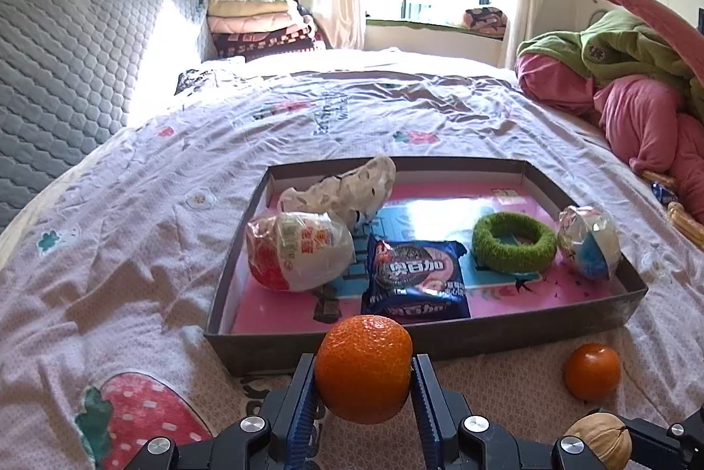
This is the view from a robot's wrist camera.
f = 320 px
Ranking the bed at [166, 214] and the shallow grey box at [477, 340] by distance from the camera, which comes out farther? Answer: bed
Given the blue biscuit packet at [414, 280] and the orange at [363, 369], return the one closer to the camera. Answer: orange
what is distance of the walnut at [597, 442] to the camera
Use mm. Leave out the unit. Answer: 94
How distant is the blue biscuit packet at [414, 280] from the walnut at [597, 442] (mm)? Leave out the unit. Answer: 137
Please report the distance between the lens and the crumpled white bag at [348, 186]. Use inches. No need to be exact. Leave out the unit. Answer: 9
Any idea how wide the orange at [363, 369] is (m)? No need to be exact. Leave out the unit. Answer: 0.03
